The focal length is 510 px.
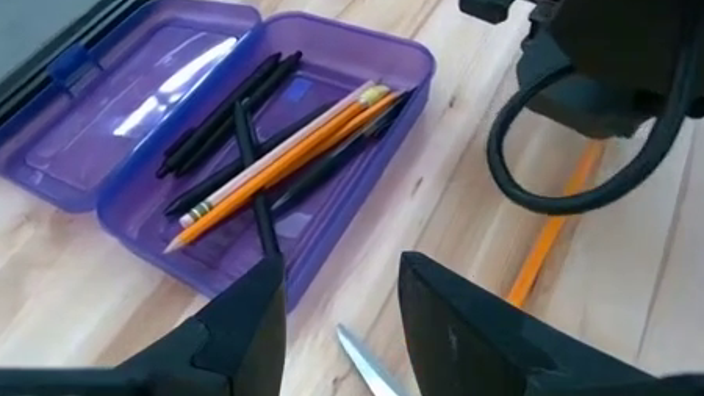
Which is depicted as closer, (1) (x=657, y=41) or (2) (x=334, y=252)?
(1) (x=657, y=41)

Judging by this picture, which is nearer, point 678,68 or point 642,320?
point 678,68

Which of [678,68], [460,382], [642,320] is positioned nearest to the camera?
[460,382]

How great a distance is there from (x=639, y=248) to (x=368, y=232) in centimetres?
15.0

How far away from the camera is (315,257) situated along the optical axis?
0.289 m

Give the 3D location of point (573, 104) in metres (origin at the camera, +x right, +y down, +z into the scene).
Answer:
(0.092, -0.040, 0.222)

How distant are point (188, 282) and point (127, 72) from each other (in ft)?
0.727

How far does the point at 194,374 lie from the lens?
0.188 ft

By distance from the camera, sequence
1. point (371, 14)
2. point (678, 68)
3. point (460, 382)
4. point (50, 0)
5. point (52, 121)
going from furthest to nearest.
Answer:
point (50, 0) → point (371, 14) → point (52, 121) → point (678, 68) → point (460, 382)

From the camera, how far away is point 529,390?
0.201 feet

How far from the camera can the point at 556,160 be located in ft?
1.099

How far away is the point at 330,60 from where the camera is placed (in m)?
0.392

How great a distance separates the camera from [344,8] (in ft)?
1.449

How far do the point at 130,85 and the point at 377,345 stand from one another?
0.289m

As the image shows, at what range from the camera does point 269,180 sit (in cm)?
31.8

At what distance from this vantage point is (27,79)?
38.8cm

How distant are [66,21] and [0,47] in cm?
27.2

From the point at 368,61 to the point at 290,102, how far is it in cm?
6.5

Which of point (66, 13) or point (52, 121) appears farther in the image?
point (66, 13)

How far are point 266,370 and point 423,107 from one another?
0.995ft

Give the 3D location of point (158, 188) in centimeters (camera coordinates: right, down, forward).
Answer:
(-13.0, -0.6, 32.8)

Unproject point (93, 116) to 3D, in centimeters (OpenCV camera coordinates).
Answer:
(-20.6, -6.5, 38.1)

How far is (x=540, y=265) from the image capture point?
293 mm
